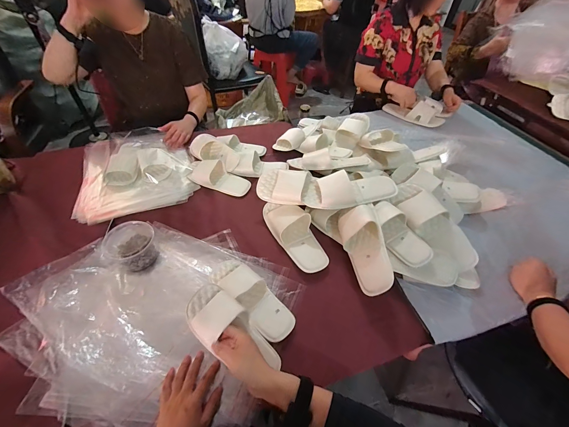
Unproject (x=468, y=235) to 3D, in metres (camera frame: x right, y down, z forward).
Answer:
(0.517, 0.062, 0.719)

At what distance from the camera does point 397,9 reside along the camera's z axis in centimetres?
108.5

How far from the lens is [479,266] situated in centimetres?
64.9

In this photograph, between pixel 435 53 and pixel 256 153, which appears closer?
pixel 256 153

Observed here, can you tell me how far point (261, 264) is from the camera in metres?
0.660

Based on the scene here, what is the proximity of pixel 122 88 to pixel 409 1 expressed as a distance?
48.04 inches

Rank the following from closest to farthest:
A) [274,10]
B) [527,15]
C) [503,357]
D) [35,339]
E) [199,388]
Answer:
[199,388], [35,339], [503,357], [527,15], [274,10]

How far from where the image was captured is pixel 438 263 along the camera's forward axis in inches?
23.86

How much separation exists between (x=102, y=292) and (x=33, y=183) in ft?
1.704

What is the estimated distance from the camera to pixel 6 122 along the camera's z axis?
1.167m

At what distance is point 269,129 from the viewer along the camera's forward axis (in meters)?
1.109

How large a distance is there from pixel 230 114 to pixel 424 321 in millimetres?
1288

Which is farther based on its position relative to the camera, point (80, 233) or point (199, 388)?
point (80, 233)

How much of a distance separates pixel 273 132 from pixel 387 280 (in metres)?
0.777

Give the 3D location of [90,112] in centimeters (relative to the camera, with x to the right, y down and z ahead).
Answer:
(-140.4, -73.2, 185.8)

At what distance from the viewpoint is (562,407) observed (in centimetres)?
49.0

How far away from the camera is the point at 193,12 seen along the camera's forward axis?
1411 millimetres

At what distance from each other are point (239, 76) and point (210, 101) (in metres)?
0.280

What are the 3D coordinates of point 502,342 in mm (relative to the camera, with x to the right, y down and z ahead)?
(518, 306, 609)

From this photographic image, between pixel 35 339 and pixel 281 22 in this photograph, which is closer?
pixel 35 339

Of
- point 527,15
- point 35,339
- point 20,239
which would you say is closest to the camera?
point 35,339

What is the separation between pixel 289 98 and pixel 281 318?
211.0 cm

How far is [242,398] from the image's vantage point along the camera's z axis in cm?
47.6
